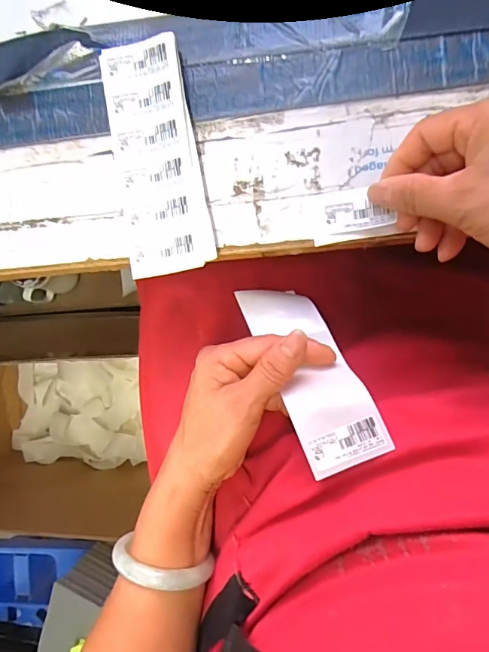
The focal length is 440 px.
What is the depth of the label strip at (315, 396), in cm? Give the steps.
Edge pixels: (271, 290), (349, 468)
True size ≈ 13.2 cm
Apparent size = √((349 - 271)² + (468 - 290)²) = 194 px
Depth = focal length · true size / apparent size = 440 · 13.2 / 194 = 29.9 cm
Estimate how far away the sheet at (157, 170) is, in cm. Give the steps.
Edge pixels: (131, 43), (176, 273)
True size ≈ 15.8 cm
Apparent size = √((176 - 131)² + (273 - 43)²) = 234 px
Depth = focal length · true size / apparent size = 440 · 15.8 / 234 = 29.7 cm
